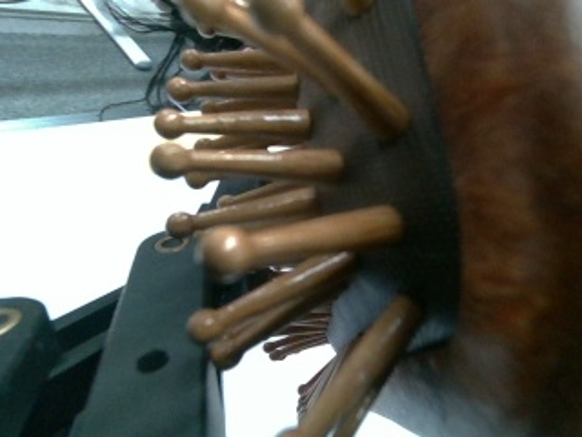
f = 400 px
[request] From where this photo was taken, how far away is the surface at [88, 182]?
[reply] about 36.6 centimetres
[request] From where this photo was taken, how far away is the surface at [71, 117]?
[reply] about 128.5 centimetres
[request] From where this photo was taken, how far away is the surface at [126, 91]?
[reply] about 148.9 centimetres
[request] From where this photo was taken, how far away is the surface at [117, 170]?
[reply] about 38.7 centimetres
